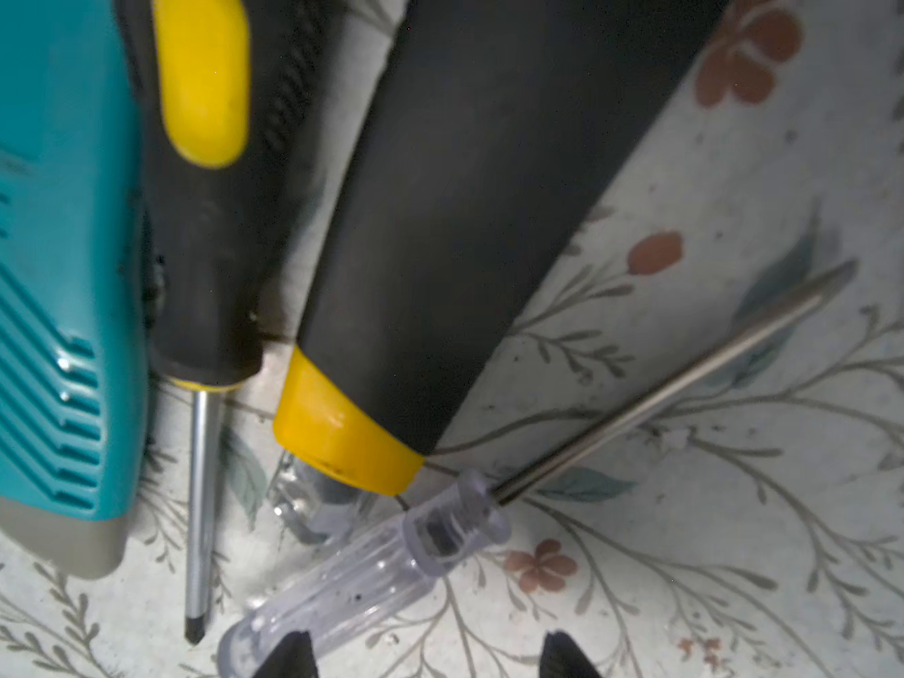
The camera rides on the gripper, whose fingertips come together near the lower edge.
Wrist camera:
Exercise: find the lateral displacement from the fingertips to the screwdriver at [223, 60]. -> left: 2.3 centimetres
